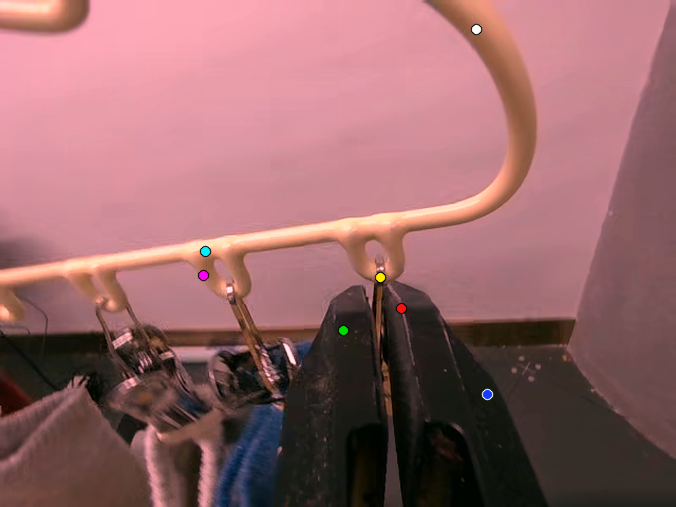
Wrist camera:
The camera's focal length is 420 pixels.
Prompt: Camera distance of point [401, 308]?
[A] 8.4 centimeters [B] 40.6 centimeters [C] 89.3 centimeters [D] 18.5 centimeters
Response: A

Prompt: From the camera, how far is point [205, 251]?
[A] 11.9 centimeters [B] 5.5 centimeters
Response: A

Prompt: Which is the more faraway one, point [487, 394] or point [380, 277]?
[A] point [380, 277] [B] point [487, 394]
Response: A

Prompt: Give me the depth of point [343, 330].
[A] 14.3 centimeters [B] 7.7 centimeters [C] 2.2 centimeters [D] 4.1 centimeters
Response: B

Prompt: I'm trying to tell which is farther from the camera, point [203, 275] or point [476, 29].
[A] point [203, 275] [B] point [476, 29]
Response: A

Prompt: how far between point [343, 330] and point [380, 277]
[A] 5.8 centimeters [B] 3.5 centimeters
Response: B

